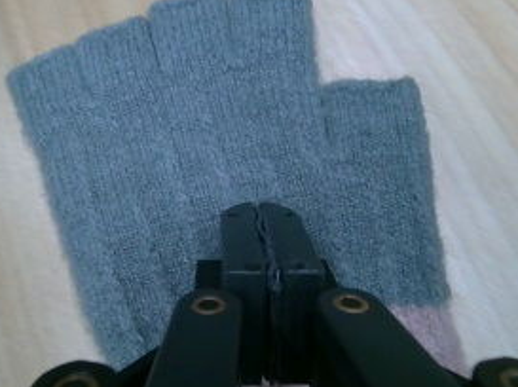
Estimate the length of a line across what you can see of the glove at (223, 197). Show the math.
Real size ≈ 10.6 cm
Edge pixels: (58, 224), (429, 164)
Size in pixels = sqrt((429 - 58)^2 + (224 - 164)^2) = 376 px
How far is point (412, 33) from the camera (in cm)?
12.1
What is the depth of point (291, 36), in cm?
12.2
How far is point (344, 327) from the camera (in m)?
0.064
